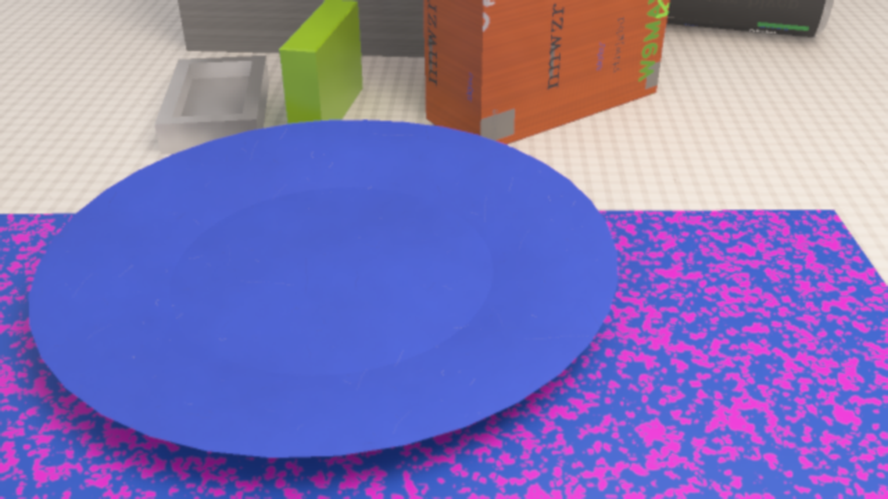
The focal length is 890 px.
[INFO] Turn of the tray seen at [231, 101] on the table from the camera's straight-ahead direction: 6°
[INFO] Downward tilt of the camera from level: 34°
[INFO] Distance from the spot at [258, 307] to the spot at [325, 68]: 15.5 cm
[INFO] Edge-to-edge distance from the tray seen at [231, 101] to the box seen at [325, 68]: 1.5 cm
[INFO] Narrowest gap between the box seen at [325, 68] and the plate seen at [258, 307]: 0.4 cm
